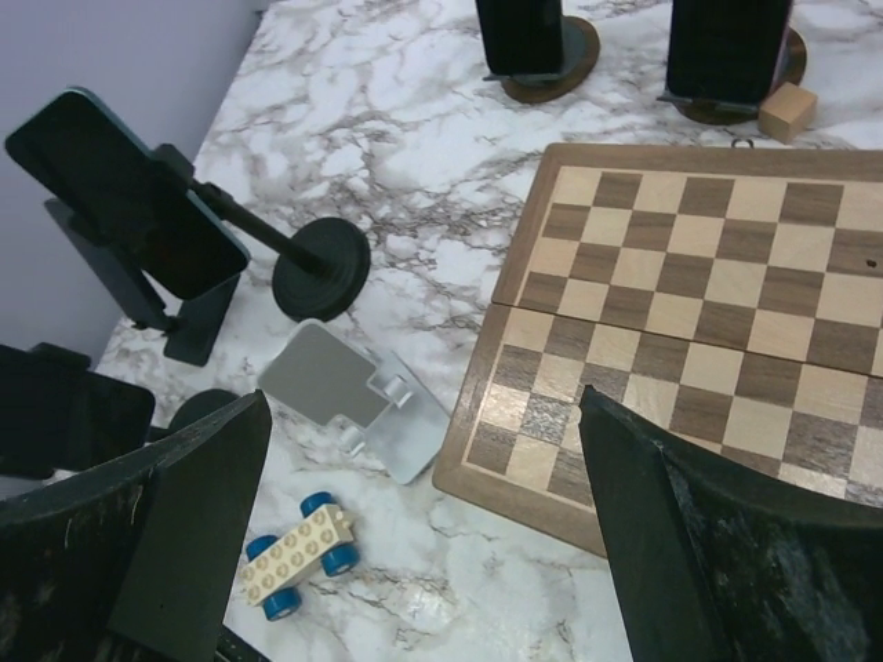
**Question:** How is the black phone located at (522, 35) positioned relative to the gripper's fingertips? Answer with x, y, z in meters, where the camera axes are x right, y down, z forward.
**Answer:** 0.068, -0.262, 0.286

**Question:** Along the camera's axes (x right, y down, z forward), how many meters is the toy car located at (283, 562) from the gripper's fingertips in x, in y, and in z? Make each value positive if it lies on that axis's positive side of the fingertips.
**Answer:** -0.120, 0.159, 0.272

